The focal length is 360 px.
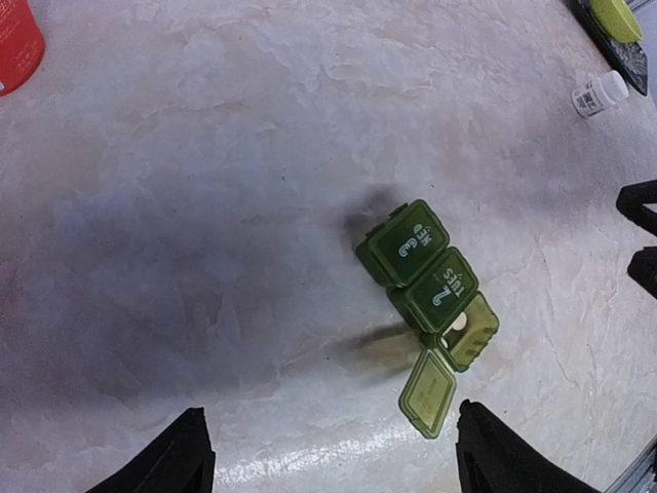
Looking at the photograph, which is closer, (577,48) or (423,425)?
(423,425)

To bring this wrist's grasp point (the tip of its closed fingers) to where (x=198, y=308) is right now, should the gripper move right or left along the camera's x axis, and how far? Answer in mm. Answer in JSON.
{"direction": "left", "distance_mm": 61}

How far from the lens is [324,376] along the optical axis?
0.171 meters

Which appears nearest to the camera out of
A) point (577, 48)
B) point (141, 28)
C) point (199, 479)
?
point (199, 479)

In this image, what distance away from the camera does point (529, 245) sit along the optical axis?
0.232m

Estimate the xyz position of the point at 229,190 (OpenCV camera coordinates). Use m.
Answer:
(-0.049, -0.027, 0.170)

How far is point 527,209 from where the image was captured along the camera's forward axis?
0.237 meters

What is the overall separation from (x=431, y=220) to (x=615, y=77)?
277 mm

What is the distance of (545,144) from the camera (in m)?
0.260

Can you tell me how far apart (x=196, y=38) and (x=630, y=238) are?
433mm

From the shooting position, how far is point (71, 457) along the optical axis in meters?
0.122

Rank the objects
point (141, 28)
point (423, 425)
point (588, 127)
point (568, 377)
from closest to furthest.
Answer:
point (423, 425), point (141, 28), point (568, 377), point (588, 127)

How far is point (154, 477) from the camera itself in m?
0.060

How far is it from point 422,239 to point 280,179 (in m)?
0.076

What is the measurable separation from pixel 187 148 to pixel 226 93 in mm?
38

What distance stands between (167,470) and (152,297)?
99 mm

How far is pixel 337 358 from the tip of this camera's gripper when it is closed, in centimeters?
8.0

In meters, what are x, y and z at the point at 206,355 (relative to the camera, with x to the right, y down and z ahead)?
(-0.056, 0.050, 0.154)

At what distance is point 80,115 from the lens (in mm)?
149

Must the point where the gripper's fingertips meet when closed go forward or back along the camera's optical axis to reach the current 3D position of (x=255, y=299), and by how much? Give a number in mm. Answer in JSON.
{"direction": "forward", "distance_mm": 72}

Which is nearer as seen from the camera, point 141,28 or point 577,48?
point 141,28

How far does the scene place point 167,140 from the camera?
0.536 ft

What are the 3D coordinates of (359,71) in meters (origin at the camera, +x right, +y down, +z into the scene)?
(0.019, -0.109, 0.208)

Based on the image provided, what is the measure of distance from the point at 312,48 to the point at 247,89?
0.172 feet

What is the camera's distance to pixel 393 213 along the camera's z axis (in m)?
0.179

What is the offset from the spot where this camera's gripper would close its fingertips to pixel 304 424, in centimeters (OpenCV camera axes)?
(-1.4, 3.6, 6.9)

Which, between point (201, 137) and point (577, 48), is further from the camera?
point (577, 48)
